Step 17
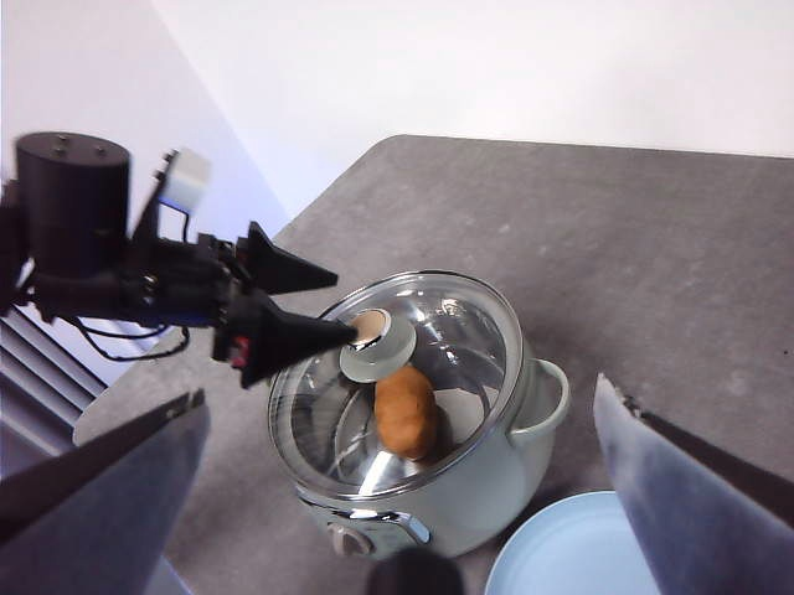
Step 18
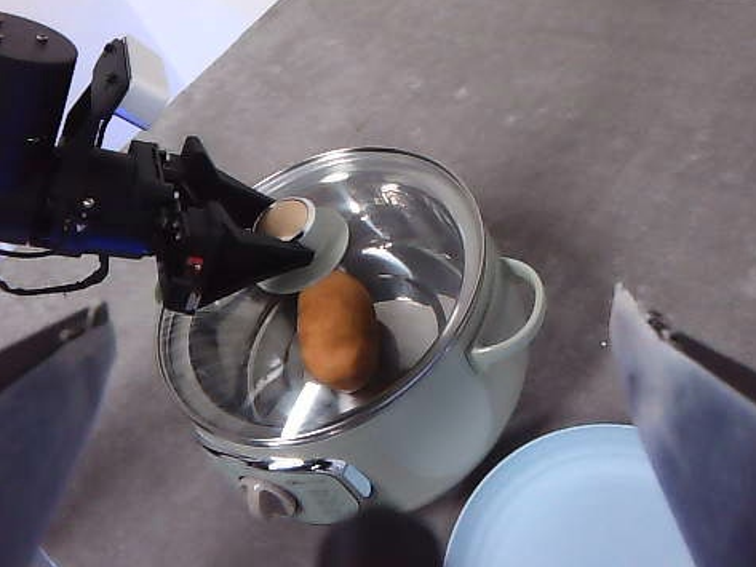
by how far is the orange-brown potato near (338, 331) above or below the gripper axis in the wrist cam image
Down 0.201 meters.
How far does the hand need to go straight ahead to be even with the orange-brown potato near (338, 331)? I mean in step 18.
0.307 meters.
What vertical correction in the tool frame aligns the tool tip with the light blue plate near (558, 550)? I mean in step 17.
Down 0.288 meters.
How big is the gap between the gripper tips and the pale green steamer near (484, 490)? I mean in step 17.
0.329 meters.
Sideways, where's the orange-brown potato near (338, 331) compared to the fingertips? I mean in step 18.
Left 0.021 meters.
